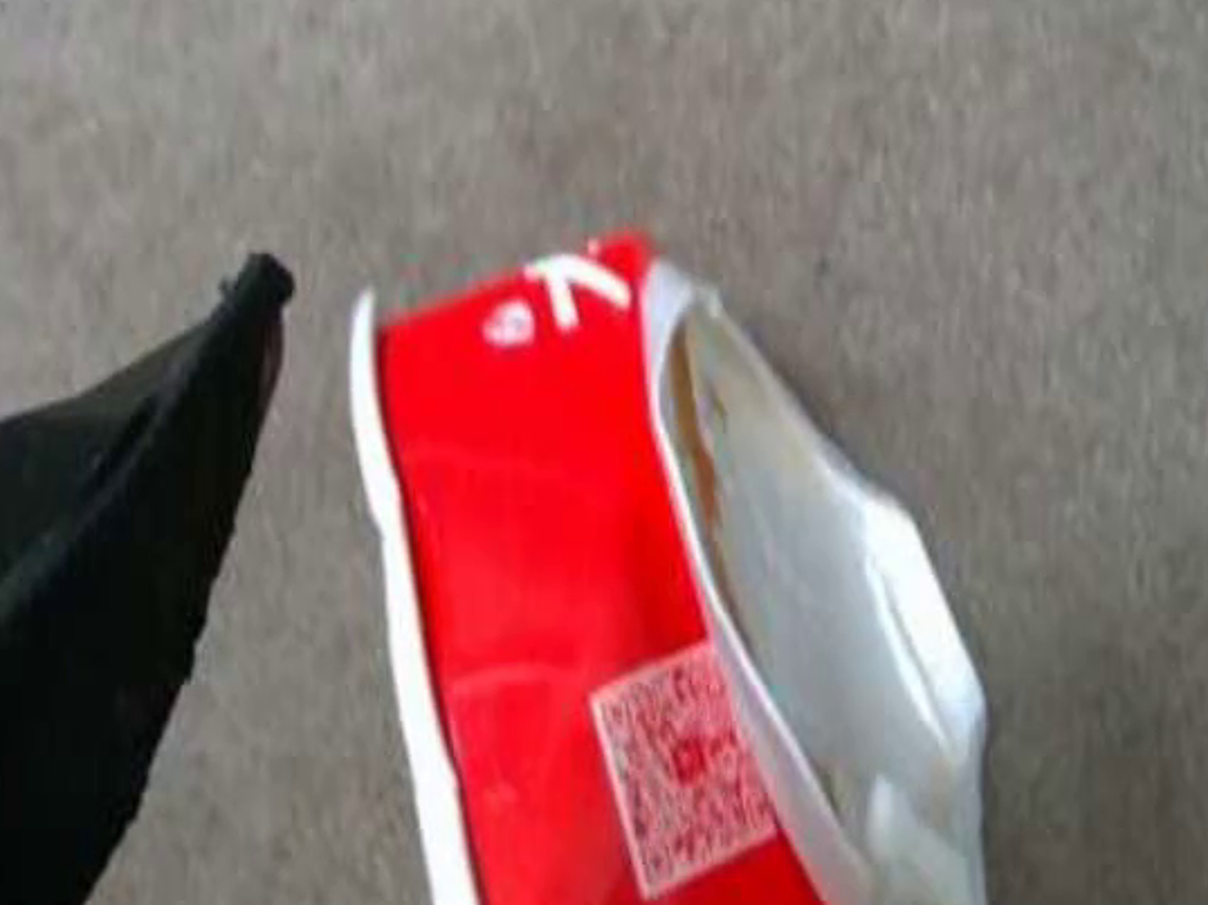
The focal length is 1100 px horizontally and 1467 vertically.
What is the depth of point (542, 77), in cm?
23.7
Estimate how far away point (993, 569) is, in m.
0.198
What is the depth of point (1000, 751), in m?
0.187
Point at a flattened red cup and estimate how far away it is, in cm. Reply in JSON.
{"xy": [602, 656], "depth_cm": 16.9}
